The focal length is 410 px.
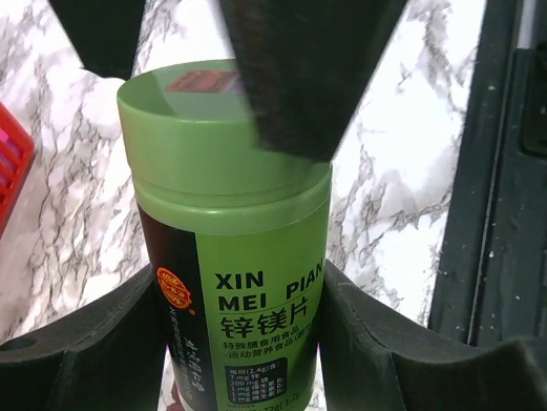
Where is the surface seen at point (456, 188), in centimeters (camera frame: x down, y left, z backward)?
(-1.4, -15.6, -35.5)

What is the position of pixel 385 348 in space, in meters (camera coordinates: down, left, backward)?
(0.024, -0.019, -0.070)

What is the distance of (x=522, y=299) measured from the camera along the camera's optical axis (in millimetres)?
321

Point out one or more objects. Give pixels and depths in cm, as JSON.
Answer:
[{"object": "green pill bottle", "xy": [228, 243], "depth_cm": 8.7}]

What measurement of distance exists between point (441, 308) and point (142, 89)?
11.88 inches

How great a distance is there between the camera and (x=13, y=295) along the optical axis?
339 millimetres

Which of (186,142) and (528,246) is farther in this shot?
(528,246)

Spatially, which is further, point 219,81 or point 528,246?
point 528,246

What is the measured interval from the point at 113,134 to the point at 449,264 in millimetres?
321

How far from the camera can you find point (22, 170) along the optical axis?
363mm

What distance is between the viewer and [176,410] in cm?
28.3

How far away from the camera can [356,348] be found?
8.1 centimetres

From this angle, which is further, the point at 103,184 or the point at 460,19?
the point at 460,19

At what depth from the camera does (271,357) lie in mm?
109

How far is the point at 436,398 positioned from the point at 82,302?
1.119 feet

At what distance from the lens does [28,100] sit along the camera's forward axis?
0.406 m

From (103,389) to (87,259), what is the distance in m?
0.295

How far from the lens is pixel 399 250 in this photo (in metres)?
0.337
